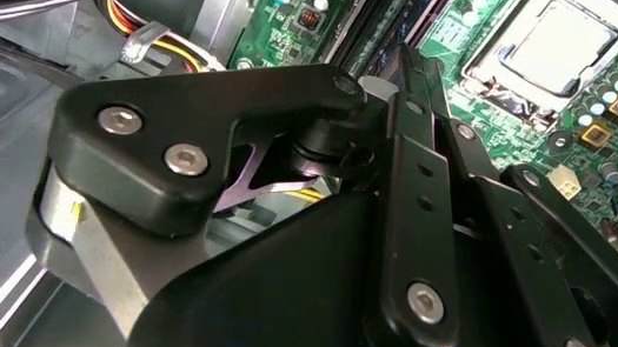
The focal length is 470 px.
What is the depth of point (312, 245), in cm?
7.2
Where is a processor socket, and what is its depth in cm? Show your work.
Position in the image: (563, 26)
Edges: (501, 9), (603, 68)
Apparent size = sqrt((603 - 501)^2 + (68 - 9)^2) = 118 px
Real size ≈ 5.2 cm
Depth = focal length * real size / apparent size = 470 * 5.2 / 118 = 20.7 cm
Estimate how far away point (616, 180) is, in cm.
22.9
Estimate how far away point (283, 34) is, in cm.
20.7
